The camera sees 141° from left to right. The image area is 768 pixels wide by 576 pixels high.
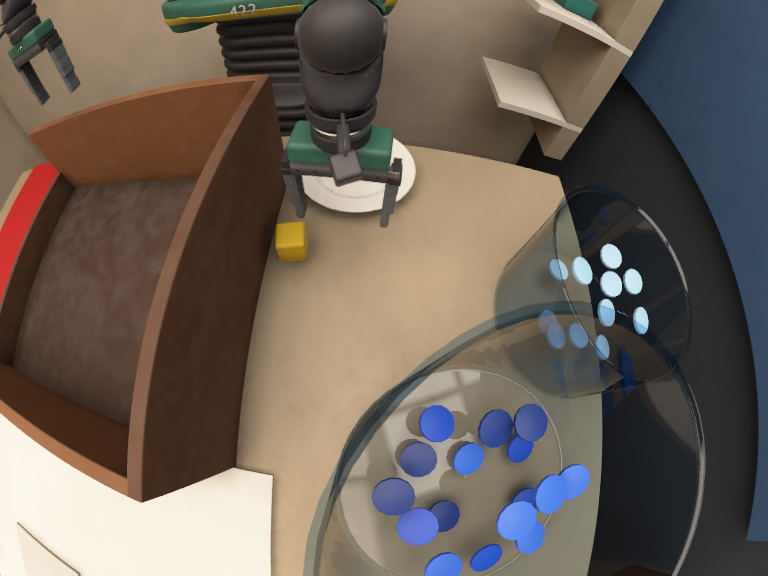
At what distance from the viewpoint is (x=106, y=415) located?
0.35 metres

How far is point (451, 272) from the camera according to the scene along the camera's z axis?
0.53 m

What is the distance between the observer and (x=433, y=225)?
22.24 inches

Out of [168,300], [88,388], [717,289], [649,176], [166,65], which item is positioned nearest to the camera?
[168,300]

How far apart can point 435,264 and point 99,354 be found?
64.2 cm

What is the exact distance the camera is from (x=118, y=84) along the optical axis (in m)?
1.05

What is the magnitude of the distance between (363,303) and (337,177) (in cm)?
28.2

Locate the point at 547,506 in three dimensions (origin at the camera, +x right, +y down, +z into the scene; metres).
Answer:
(0.195, 0.260, 0.271)

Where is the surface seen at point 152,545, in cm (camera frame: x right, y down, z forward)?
(-38.2, 42.5, 28.3)

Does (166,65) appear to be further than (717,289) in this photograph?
Yes

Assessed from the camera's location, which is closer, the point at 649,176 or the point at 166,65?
the point at 649,176

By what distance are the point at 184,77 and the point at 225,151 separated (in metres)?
1.56

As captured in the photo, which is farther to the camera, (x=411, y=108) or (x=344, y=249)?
(x=411, y=108)

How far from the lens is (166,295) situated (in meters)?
0.22

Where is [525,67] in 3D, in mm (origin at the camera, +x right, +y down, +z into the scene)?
(660, -1028, 1092)

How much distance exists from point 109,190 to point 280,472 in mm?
731

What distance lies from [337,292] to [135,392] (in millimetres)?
343

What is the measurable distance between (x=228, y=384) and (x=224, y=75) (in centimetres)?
158.3

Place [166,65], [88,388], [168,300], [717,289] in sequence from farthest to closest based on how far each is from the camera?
1. [166,65]
2. [717,289]
3. [88,388]
4. [168,300]

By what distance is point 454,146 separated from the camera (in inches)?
64.46

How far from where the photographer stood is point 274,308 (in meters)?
0.47

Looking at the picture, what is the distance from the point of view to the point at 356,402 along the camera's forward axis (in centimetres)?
43.4

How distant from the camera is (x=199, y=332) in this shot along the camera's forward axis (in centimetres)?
28.5
